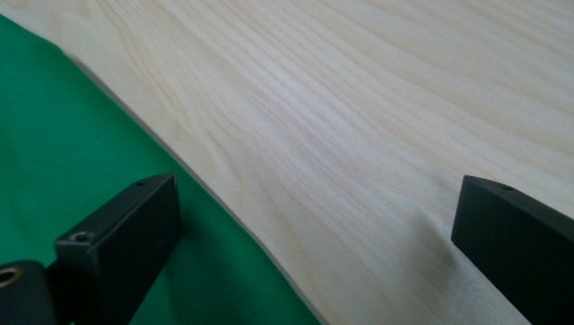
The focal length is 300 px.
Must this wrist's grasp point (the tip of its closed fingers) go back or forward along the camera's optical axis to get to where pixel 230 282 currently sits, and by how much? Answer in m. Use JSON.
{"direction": "back", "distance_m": 0.029}

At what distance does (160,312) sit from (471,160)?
0.119 metres

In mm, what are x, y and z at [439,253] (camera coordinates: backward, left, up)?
(-99, -51, -31)

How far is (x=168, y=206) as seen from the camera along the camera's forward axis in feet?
0.266

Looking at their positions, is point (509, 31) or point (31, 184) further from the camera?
point (509, 31)

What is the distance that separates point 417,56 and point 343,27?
0.038m

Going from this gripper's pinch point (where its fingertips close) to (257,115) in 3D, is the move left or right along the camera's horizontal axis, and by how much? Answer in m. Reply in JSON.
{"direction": "left", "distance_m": 0.021}

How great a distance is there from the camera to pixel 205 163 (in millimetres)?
115

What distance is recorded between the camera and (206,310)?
0.087 m

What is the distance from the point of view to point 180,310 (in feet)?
0.263

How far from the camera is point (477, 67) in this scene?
13.4 centimetres

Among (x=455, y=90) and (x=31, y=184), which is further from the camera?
(x=455, y=90)

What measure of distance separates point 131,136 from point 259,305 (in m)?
0.071

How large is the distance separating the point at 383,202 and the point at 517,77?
0.292 feet

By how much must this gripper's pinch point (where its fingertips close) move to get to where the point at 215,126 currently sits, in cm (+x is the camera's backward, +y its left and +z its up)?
(-0.9, 3.8, 2.1)

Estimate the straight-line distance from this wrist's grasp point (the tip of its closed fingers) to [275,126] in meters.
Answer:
0.027

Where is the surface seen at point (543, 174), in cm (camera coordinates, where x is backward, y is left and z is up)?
(-11.1, -9.7, -0.4)

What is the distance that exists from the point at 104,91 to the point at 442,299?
156 mm

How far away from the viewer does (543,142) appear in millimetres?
116

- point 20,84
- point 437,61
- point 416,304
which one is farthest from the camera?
point 437,61

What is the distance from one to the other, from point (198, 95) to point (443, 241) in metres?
0.112

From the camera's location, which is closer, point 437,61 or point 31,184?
point 31,184

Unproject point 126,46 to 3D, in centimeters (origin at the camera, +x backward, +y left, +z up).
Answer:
(-14.3, 7.8, 5.6)

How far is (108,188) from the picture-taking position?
0.094 metres

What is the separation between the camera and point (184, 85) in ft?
0.431

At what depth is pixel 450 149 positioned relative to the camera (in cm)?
11.6

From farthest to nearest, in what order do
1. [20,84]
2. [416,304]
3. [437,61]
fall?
1. [437,61]
2. [20,84]
3. [416,304]
